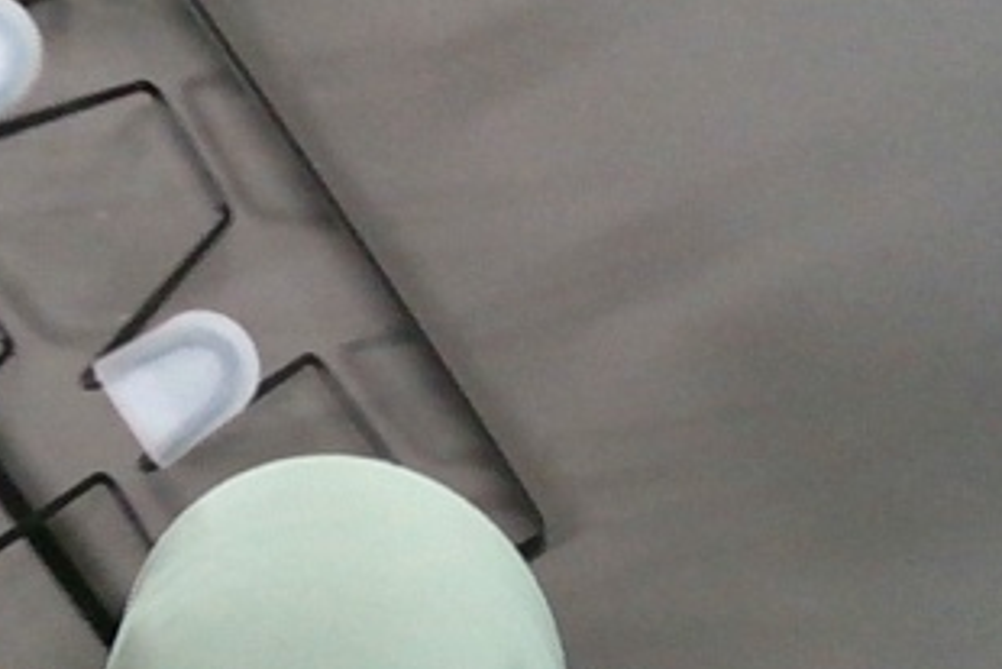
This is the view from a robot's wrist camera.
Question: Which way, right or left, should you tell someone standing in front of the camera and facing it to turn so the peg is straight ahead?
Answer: right

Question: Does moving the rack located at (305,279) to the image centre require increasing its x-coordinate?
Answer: yes

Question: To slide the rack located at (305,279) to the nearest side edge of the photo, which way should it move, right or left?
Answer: left

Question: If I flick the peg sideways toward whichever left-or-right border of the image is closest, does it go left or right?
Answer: left

